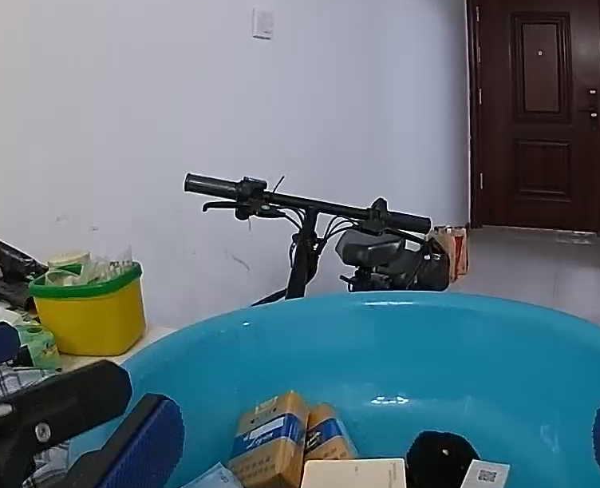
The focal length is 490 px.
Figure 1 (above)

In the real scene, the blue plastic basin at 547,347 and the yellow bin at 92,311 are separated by 0.468 meters, point to point.
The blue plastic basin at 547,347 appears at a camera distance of 0.315 meters.
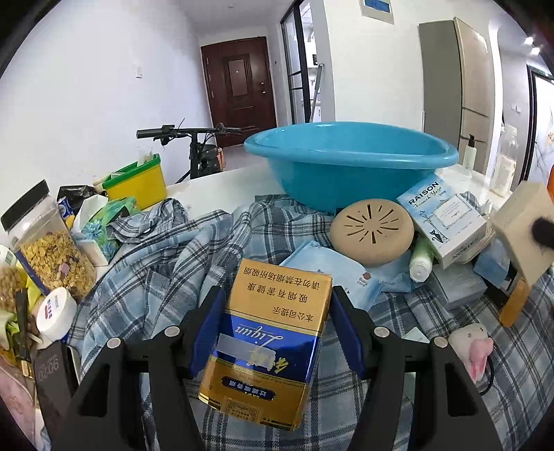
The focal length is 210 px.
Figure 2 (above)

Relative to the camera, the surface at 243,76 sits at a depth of 3.067 meters.
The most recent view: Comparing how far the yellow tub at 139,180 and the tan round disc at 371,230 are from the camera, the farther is the yellow tub.
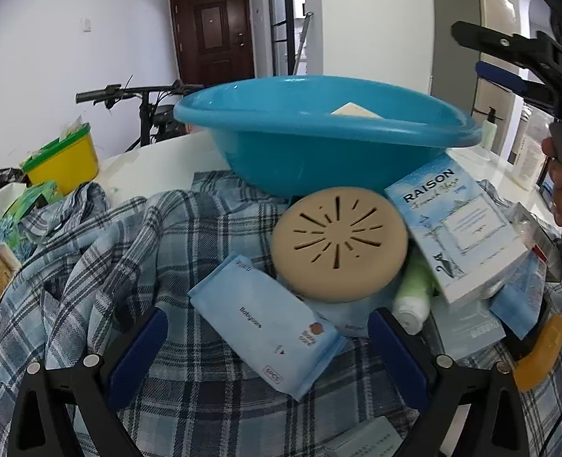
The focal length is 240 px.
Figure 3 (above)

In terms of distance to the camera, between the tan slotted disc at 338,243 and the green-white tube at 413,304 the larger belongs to the tan slotted disc.
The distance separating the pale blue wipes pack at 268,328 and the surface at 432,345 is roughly 0.103 meters.
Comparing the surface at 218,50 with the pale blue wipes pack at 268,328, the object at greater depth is the surface at 218,50.
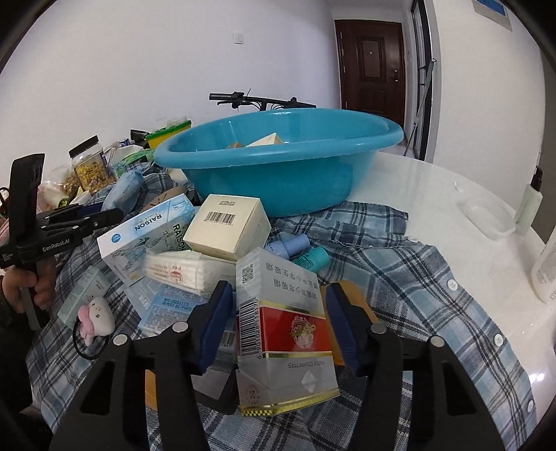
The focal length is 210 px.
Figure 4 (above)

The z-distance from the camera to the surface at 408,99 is 2.537 meters.
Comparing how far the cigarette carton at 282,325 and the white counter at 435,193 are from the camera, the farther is the white counter.
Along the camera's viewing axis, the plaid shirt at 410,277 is 0.162 meters out.
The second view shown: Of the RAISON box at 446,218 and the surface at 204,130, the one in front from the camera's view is the RAISON box at 446,218.
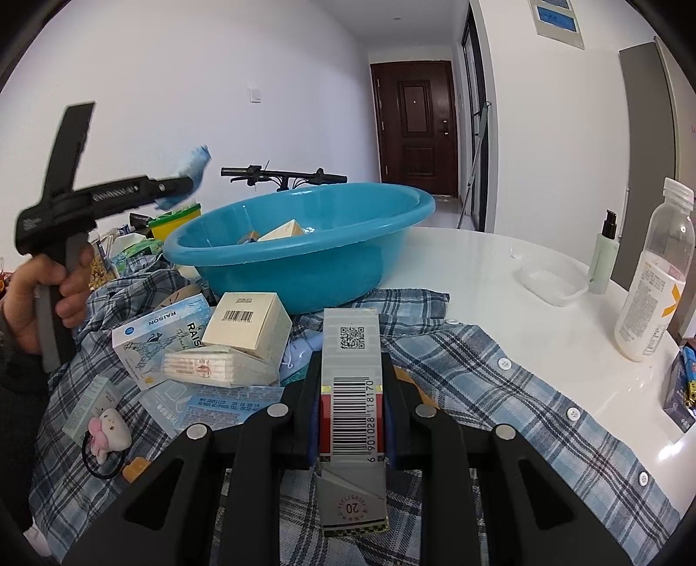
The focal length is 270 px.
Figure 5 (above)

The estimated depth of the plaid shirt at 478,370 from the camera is 0.191 meters.
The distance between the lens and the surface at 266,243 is 0.185 meters.
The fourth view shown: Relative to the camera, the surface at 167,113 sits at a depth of 0.796 meters.
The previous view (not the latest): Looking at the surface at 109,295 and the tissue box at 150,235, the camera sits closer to the tissue box at 150,235.
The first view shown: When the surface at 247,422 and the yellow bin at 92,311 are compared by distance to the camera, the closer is the surface at 247,422.
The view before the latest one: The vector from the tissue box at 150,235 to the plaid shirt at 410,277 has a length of 0.225 meters.
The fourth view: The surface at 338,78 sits 2.989 meters from the camera.
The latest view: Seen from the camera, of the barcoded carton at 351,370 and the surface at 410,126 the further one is the surface at 410,126.
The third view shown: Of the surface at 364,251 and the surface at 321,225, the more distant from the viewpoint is the surface at 321,225.
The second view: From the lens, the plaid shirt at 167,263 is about 0.206 meters away.
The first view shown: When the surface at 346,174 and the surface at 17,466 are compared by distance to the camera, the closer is the surface at 17,466.
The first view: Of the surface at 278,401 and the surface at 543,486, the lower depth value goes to the surface at 543,486.
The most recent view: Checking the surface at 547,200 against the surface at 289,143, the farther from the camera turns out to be the surface at 289,143.
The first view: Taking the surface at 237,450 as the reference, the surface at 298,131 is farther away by 1.277 meters.
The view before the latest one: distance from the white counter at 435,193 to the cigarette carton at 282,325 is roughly 0.326 meters
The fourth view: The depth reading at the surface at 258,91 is 1.333 meters.
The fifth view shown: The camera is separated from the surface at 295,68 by 1.382 meters.
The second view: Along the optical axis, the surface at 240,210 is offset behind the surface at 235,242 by 0.037 meters.
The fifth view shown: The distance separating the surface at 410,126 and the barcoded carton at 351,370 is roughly 4.159 meters.
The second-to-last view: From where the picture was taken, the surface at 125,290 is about 0.163 meters away.
